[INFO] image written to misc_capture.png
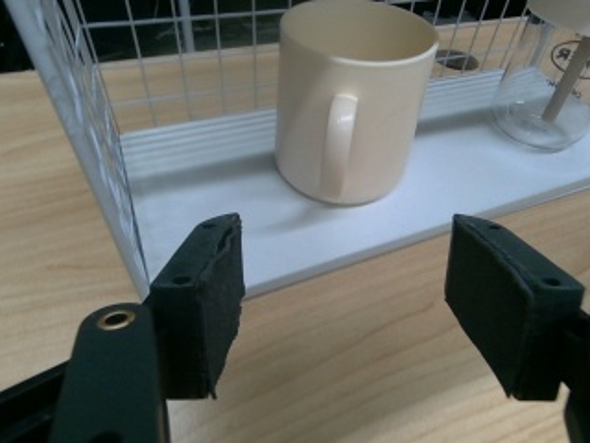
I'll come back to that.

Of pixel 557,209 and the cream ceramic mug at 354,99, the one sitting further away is pixel 557,209.
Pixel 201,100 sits thirteen inches from the camera.
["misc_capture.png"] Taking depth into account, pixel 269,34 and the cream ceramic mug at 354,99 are seventy-eight inches apart.
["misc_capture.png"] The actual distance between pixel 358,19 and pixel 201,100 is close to six inches.
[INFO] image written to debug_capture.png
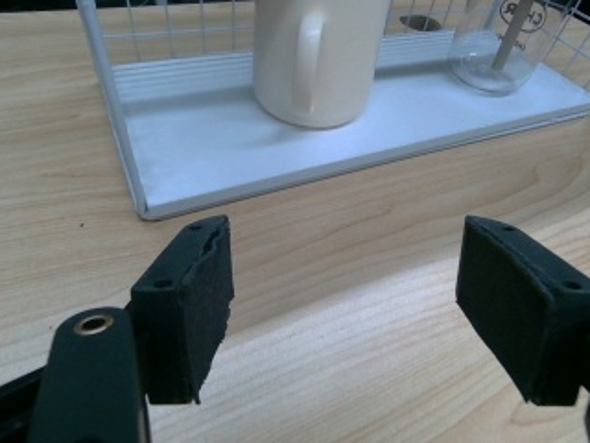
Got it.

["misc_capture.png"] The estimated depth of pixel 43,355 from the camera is seven inches.
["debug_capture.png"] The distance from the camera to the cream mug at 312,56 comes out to eight inches.
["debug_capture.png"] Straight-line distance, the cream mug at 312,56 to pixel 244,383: six inches.
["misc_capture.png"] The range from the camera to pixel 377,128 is eight inches.
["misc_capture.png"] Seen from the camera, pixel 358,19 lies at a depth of nine inches.
